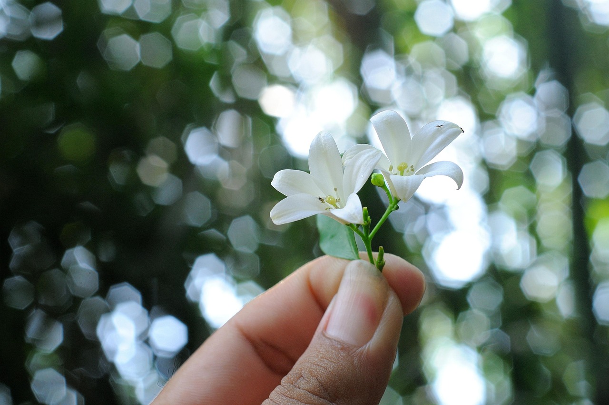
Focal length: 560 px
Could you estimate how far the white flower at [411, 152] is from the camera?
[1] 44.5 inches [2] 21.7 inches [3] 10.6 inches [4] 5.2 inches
[4] 5.2 inches
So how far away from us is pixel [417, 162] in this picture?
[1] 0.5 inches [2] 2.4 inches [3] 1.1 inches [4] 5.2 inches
[4] 5.2 inches
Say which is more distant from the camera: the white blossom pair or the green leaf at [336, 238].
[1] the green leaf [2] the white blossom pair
[1] the green leaf
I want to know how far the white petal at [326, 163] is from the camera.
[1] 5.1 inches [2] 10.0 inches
[1] 5.1 inches
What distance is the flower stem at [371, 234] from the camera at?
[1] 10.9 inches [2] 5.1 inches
[2] 5.1 inches
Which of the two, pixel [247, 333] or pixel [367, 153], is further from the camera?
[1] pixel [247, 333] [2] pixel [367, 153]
[1] pixel [247, 333]
